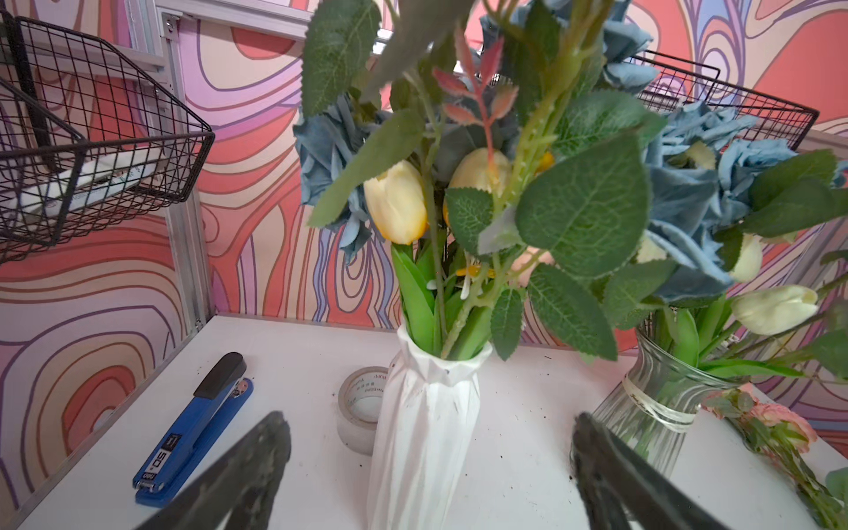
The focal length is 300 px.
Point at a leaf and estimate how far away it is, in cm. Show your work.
Pixel: (346, 20)
Opposite edges: (304, 47), (363, 66)
Size in pixels = sqrt((363 - 304)^2 + (66 - 47)^2) = 62 px
Actual size: about 2.4 cm
Distance from the camera = focal length * actual size / size in pixels = 300 * 2.4 / 62 = 11.6 cm
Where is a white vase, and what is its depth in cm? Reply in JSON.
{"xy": [431, 392], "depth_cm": 20.2}
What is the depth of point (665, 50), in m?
0.467
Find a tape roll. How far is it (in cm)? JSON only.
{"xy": [360, 392], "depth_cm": 43.1}
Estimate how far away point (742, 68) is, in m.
0.482
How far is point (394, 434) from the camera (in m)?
0.219
